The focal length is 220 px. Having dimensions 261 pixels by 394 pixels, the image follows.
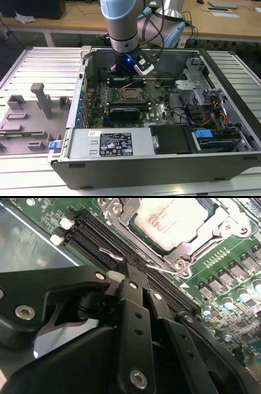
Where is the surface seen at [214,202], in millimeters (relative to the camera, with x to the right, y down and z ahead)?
(58, -65, 153)

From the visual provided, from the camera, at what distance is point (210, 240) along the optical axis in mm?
168

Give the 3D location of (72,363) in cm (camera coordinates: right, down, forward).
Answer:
(-1.7, 2.0, 6.6)

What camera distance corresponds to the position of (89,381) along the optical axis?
0.209 feet

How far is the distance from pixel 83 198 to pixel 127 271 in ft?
0.28

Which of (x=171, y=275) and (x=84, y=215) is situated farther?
(x=171, y=275)

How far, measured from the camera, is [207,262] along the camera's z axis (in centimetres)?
18.6

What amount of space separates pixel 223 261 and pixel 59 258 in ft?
0.47

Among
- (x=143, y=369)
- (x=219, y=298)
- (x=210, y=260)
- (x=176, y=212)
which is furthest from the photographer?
(x=219, y=298)

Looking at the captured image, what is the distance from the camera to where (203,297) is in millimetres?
209

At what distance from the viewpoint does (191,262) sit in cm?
18.4

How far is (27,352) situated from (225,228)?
0.497 feet

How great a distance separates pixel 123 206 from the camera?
16.8cm

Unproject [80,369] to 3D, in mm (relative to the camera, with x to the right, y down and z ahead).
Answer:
(-15, 21, 66)

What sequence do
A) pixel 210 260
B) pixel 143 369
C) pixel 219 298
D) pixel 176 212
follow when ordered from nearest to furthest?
pixel 143 369 → pixel 176 212 → pixel 210 260 → pixel 219 298

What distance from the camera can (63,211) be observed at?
18.8 cm

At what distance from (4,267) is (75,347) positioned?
0.13 m

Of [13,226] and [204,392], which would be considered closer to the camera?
[204,392]

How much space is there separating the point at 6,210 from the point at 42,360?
0.18 m

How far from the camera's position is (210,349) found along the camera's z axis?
104 millimetres

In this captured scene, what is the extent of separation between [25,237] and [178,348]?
0.550 ft

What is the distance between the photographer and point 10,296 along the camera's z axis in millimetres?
71
